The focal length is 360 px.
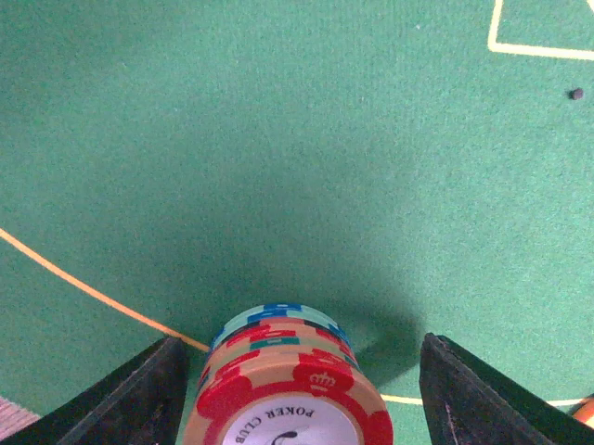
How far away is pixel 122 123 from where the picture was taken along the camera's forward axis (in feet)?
0.257

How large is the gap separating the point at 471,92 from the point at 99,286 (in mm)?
99

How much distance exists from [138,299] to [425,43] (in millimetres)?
89

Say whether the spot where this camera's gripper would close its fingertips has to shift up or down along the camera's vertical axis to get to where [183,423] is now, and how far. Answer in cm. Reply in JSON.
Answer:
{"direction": "down", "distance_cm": 2.1}

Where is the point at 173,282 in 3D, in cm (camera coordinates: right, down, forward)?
(-3.1, 1.4, 8.9)

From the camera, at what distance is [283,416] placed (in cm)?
6.6

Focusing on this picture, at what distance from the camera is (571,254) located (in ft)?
0.310

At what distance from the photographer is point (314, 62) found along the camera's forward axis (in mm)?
77

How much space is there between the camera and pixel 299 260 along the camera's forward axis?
90 millimetres

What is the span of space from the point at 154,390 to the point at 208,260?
31mm

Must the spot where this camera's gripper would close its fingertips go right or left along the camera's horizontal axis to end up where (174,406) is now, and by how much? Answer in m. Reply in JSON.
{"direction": "left", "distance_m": 0.033}

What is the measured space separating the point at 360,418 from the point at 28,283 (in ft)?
0.270

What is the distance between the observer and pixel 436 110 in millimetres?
82

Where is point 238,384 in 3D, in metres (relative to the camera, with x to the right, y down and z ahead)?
(-0.011, 0.028, 0.065)

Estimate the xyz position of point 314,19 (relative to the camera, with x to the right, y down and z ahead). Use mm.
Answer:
(3, -43, 75)

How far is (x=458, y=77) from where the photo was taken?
0.263 feet

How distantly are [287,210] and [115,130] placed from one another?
4.2cm

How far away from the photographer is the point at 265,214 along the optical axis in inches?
3.38

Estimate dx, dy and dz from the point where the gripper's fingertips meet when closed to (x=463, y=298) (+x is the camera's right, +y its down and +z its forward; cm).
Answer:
(4.3, -1.5, 0.1)

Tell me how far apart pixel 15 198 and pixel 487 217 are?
0.365 feet

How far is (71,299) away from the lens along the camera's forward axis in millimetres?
89

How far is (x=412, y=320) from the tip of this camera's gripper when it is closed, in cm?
3.1
